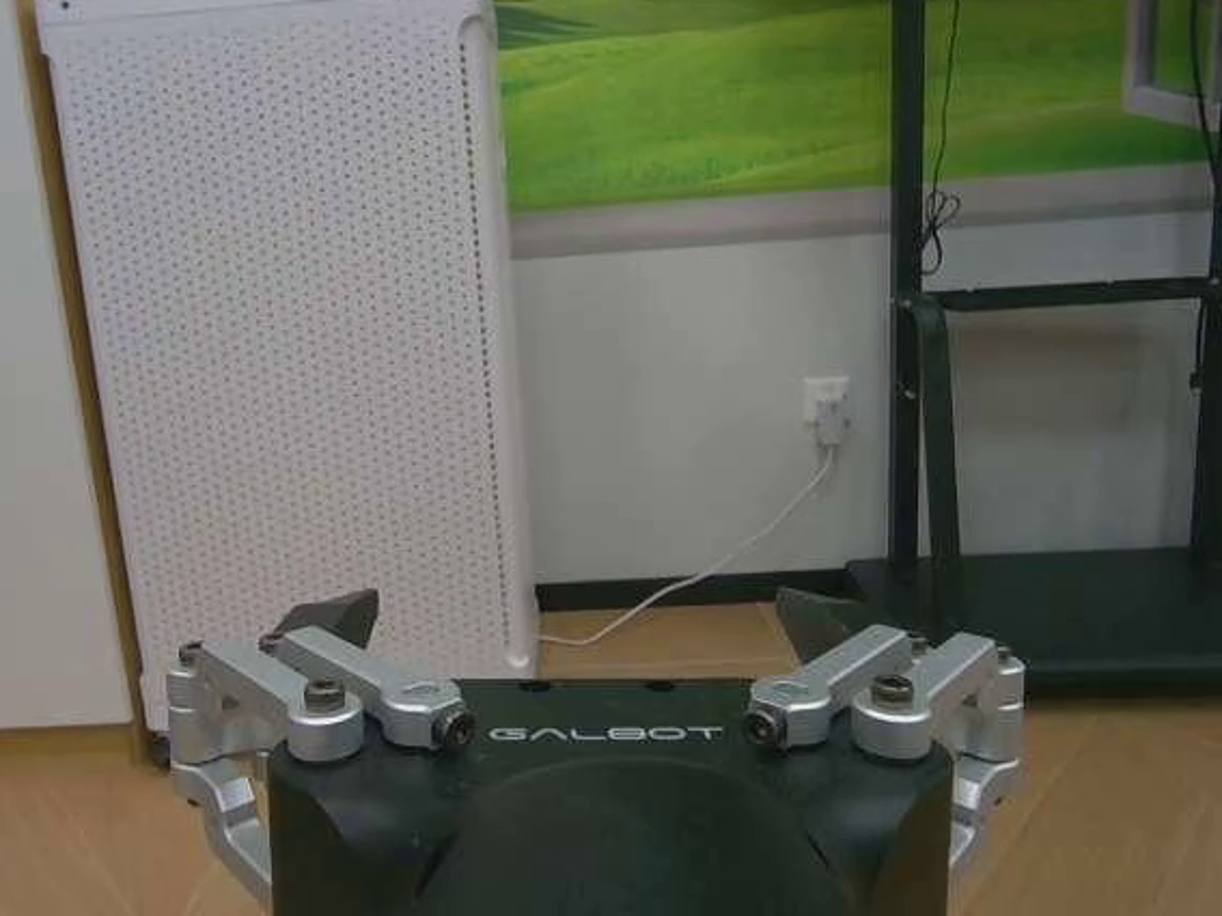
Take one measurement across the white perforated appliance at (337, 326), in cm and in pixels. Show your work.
Actual span ≈ 55.2 cm
Opposite edges: (95, 361), (511, 302)
Span in the image = √((511 - 95)² + (361 - 302)²) = 420 px
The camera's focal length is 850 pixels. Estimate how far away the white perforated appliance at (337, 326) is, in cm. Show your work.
Distance from the camera = focal length · actual span / span in the image = 850 · 55.2 / 420 = 111.7 cm
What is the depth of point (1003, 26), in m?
1.437
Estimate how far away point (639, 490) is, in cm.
162.2
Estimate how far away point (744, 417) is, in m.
1.585
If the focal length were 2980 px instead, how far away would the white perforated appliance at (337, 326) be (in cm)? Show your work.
Distance from the camera = focal length · actual span / span in the image = 2980 · 55.2 / 420 = 391.7 cm
